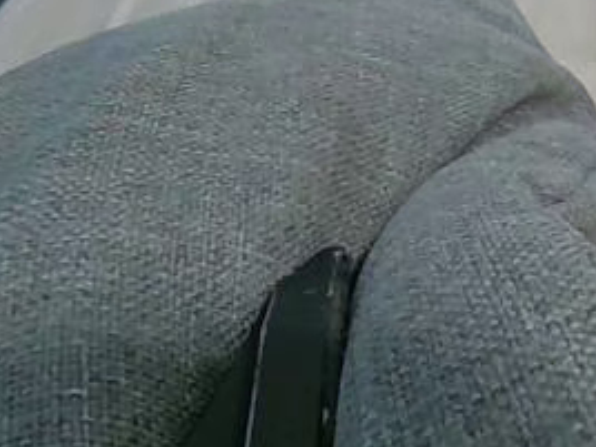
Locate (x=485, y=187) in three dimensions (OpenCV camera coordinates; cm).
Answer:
(2.1, -0.4, 10.1)

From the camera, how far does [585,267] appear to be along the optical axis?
7.4 centimetres

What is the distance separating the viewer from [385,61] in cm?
13.6

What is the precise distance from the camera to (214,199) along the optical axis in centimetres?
10.3

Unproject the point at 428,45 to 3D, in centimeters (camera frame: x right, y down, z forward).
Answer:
(2.1, -2.9, 14.3)

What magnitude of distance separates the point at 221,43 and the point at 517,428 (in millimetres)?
84

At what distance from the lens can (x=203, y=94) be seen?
120 millimetres

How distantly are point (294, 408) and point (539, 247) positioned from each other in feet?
0.081

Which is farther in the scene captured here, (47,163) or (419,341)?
(47,163)

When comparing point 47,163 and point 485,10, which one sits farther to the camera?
point 485,10

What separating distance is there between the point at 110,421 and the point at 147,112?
47 mm

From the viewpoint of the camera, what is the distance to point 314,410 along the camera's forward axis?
76mm

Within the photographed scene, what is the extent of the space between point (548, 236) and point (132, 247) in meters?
0.042

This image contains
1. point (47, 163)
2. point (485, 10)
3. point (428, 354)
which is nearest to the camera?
point (428, 354)

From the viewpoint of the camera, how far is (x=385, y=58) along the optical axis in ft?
0.448

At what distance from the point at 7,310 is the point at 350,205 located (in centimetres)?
4.3

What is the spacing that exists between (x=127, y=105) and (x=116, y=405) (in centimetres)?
4.7

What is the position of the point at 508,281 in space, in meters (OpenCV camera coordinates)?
(0.017, 0.005, 0.073)

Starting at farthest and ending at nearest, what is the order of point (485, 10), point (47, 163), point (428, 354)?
point (485, 10)
point (47, 163)
point (428, 354)

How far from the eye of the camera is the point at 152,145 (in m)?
0.110

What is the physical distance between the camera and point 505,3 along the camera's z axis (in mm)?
175

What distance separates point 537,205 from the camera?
9.2 centimetres
